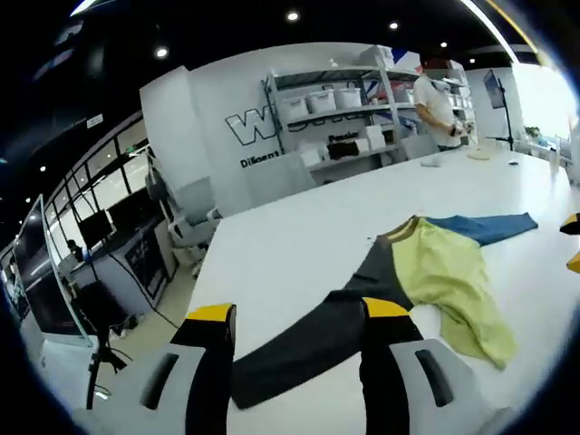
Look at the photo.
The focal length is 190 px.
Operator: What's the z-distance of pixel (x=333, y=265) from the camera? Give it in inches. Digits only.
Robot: 16.2
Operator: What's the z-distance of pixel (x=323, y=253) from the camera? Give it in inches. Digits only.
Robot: 18.2
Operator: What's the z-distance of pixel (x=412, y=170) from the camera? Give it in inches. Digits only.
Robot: 34.6
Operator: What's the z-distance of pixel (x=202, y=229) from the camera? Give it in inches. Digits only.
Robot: 75.4
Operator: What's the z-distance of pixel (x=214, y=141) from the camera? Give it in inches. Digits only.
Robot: 87.3
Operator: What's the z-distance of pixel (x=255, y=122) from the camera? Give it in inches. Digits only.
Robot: 89.7
